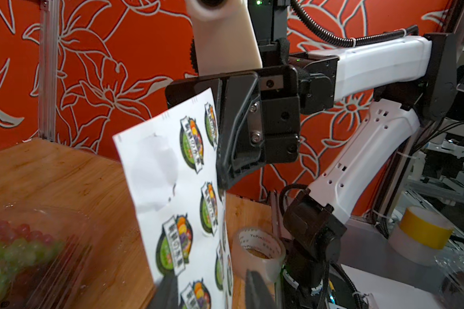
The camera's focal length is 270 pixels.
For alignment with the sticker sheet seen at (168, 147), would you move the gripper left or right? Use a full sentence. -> Relative to my fingers, the sticker sheet is on my left.
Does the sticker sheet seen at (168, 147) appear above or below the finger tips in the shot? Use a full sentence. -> The sticker sheet seen at (168, 147) appears above the finger tips in the shot.
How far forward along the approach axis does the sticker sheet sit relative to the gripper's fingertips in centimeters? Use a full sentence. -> The fingertips would draw even with the sticker sheet after a forward move of 2.2 centimeters.
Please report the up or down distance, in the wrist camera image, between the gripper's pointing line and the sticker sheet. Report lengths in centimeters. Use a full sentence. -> In the tool frame, the up-or-down offset from the tool line to the sticker sheet is 4.1 centimeters up.
